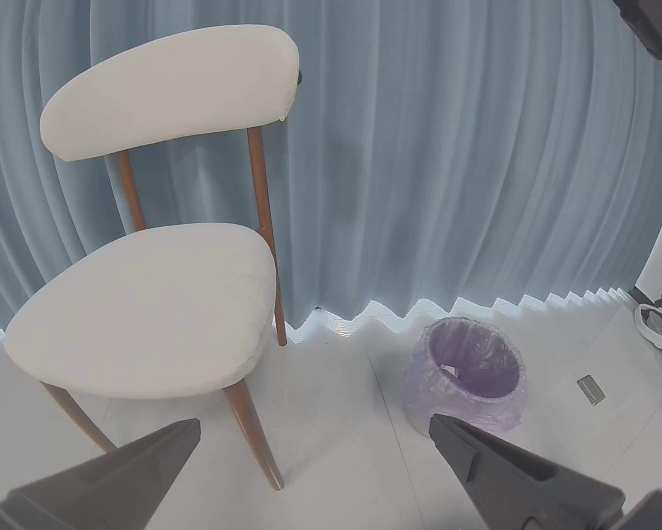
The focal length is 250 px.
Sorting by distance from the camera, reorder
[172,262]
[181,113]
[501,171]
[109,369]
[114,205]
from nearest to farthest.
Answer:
[109,369] < [172,262] < [181,113] < [114,205] < [501,171]

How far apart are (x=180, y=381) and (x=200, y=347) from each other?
3.6 centimetres

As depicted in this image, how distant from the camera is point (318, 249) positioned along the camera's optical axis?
0.712 m

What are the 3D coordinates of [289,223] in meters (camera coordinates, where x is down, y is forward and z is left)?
(-0.102, 0.600, 0.100)

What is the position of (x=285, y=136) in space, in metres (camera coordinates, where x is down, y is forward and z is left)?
(-0.278, 0.500, 0.092)

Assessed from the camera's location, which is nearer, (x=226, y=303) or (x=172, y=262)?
(x=226, y=303)

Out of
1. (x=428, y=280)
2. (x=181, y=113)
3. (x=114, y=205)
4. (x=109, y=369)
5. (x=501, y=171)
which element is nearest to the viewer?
(x=109, y=369)

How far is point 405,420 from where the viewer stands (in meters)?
0.565

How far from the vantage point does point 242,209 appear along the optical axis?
1.966 ft

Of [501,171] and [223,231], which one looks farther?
[501,171]

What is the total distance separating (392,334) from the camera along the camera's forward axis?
834mm

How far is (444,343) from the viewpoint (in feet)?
1.877

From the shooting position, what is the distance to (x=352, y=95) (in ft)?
1.668

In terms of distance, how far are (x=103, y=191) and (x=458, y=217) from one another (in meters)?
0.999

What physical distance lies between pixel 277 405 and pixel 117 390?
1.831 feet

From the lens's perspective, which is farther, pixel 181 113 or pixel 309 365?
pixel 309 365

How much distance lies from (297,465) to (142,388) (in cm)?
50.3

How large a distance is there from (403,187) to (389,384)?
0.568 m

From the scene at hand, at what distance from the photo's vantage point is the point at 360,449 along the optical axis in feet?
1.683

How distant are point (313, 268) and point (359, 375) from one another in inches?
13.79

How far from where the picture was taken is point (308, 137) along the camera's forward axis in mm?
543

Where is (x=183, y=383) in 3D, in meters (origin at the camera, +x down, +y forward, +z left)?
(0.094, 0.165, 0.120)

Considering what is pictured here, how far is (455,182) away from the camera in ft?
2.169
